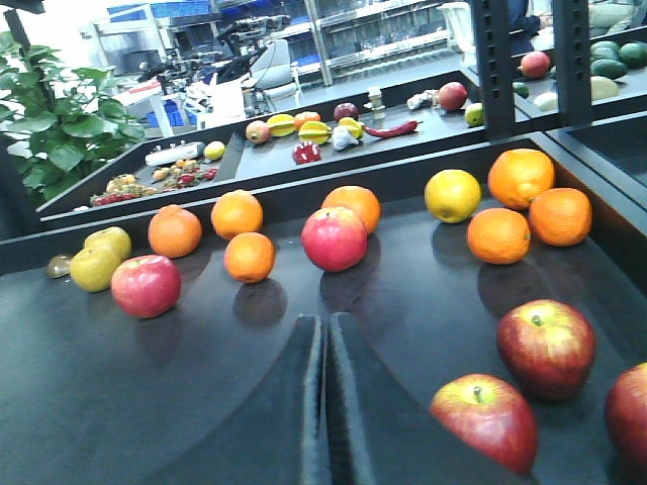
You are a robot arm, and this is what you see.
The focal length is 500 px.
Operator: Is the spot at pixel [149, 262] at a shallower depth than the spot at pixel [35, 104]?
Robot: yes
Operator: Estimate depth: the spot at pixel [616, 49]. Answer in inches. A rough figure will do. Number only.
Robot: 56
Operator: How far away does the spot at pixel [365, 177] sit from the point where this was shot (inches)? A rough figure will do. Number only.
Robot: 37
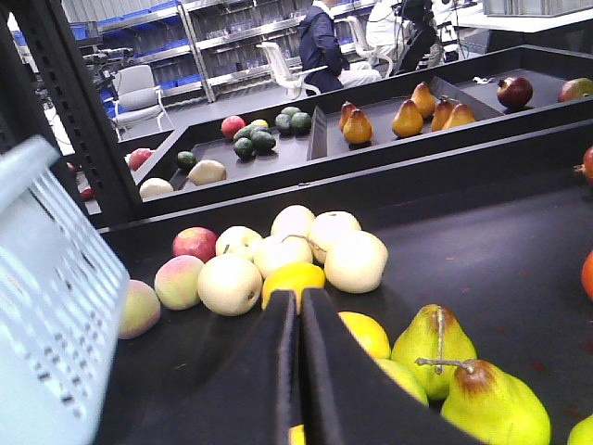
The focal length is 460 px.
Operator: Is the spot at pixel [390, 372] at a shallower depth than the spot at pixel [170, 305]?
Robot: yes
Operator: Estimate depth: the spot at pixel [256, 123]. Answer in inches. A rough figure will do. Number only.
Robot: 59
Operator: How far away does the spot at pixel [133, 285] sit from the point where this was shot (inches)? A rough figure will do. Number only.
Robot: 25
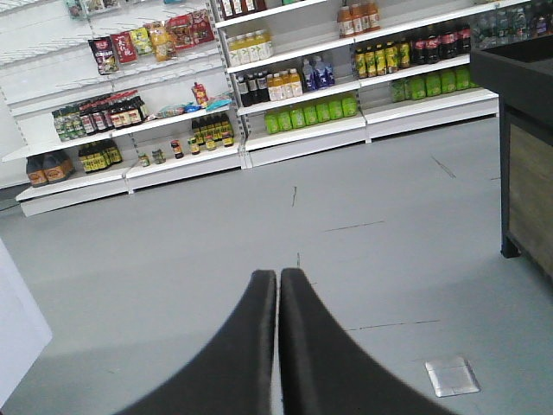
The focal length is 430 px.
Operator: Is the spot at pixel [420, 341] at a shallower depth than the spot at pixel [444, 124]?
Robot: yes
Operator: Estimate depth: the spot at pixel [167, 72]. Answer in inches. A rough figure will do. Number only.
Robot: 131
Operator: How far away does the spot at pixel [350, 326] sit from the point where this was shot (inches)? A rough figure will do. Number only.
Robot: 57
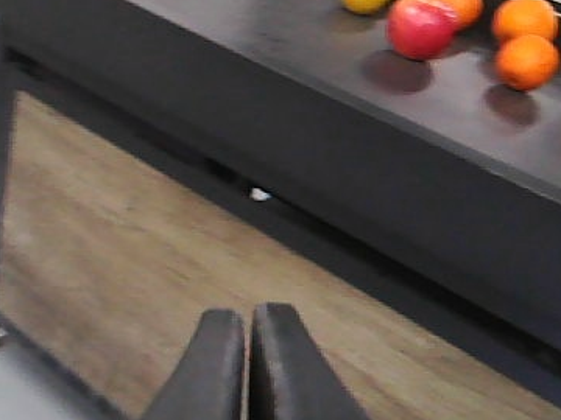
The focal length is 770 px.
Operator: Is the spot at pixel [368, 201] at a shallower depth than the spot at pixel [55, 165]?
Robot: yes
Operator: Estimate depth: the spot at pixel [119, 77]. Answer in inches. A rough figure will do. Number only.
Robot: 34
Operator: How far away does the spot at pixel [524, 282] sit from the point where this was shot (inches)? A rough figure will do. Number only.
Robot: 26
